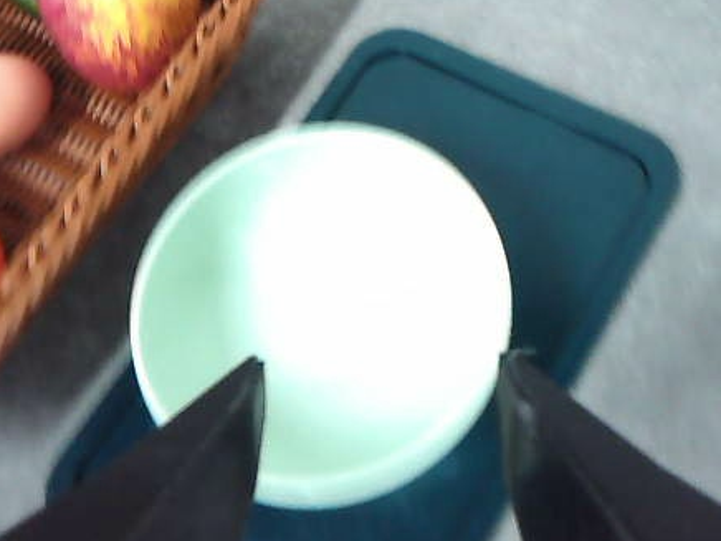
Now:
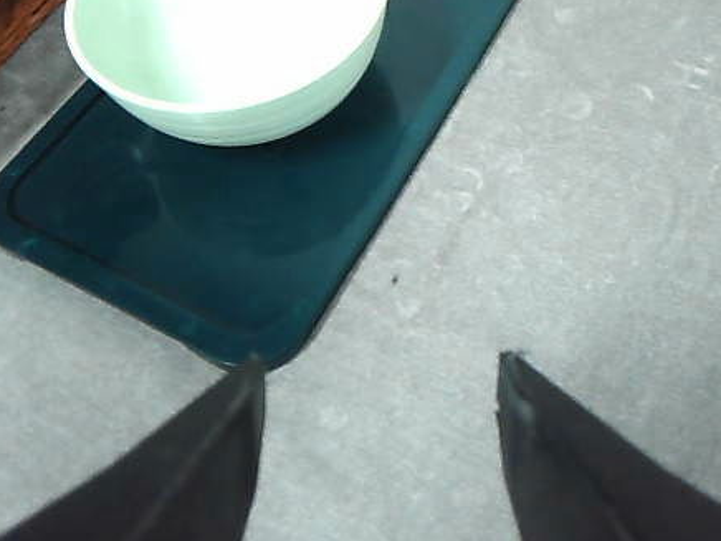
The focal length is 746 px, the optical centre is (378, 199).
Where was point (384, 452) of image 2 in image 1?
out of view
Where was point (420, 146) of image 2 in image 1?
hidden
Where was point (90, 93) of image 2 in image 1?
hidden
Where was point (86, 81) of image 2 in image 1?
hidden
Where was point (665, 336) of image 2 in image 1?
out of view
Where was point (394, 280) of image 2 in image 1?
out of view
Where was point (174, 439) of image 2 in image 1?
on the gripper
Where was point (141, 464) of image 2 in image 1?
on the gripper
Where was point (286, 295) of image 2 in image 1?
out of view
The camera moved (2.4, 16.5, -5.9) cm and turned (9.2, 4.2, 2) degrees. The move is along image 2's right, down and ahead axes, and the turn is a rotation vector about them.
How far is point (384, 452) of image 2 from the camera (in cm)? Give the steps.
Match in image 1: out of view, so can't triangulate
Depth by eye ≈ 26.6 cm
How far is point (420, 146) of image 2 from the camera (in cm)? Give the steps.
Match in image 1: hidden, so can't triangulate
Depth by eye ≈ 32.7 cm
